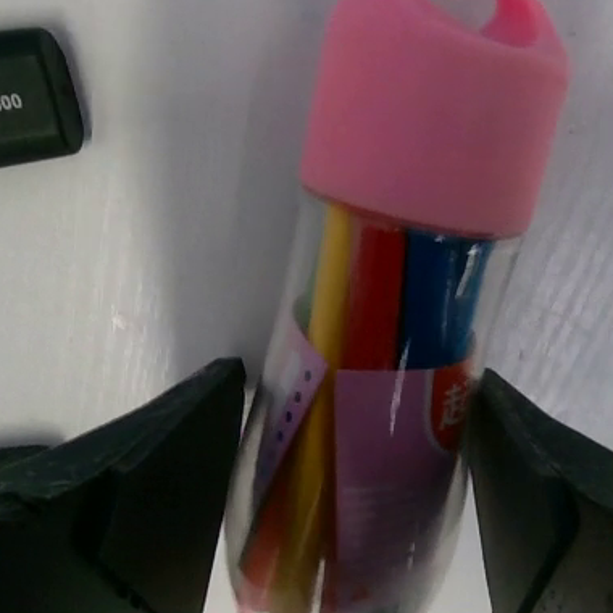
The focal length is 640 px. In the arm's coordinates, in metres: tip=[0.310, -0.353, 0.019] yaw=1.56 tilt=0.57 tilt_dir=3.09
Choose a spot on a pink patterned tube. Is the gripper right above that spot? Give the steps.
Pink patterned tube: pixel (392, 304)
Where the gripper would land: (350, 378)
Gap right in the picture ≈ 0.008 m
Gap up in the picture ≈ 0.030 m
Picture right, in the arm's axes = (cos(yaw), sin(yaw)) = (cos(1.56), sin(1.56)) = (0.011, 1.000)
Picture up, in the arm's axes = (-sin(yaw), cos(yaw)) = (-1.000, 0.011)
Move = gap right × picture right + gap up × picture up = 0.008 × (0.011, 1.000) + 0.030 × (-1.000, 0.011) = (-0.030, 0.008) m
Goal = tip + move = (0.310, -0.353) + (-0.030, 0.008) = (0.280, -0.345) m
Distance to move = √((-0.030)² + 0.008²) = 0.031 m
Lined up (within 0.02 m)? 0.031 ≥ 0.02, so no
